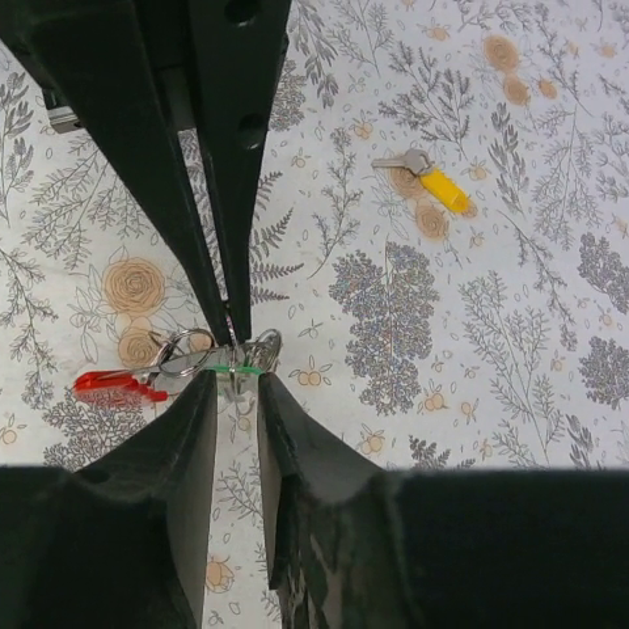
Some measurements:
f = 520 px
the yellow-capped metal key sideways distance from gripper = Right by 139 mm
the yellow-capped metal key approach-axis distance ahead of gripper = 279 mm
